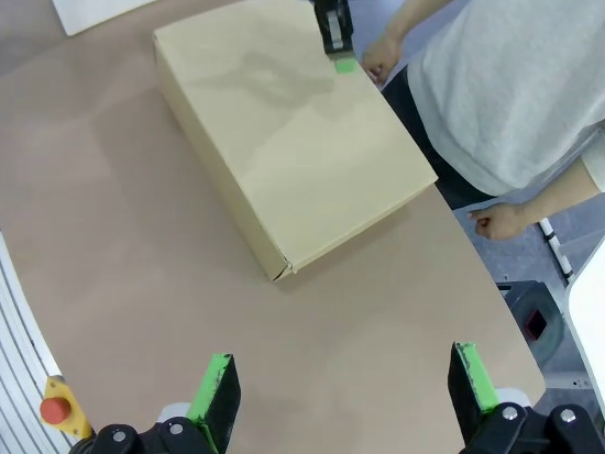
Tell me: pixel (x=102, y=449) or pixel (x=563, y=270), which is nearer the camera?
pixel (x=102, y=449)
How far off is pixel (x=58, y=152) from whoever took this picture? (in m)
0.486
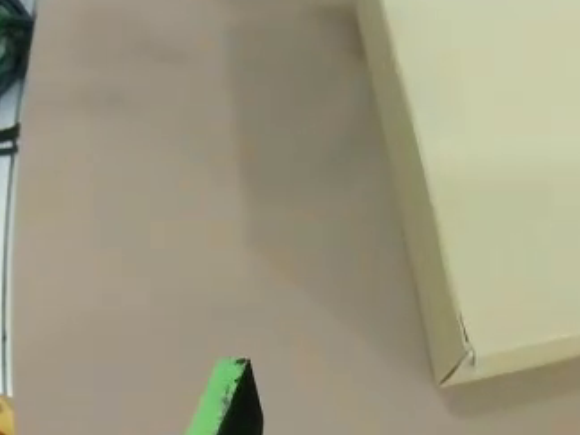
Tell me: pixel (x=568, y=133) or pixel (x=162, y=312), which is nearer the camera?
pixel (x=568, y=133)
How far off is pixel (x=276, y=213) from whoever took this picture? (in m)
0.475
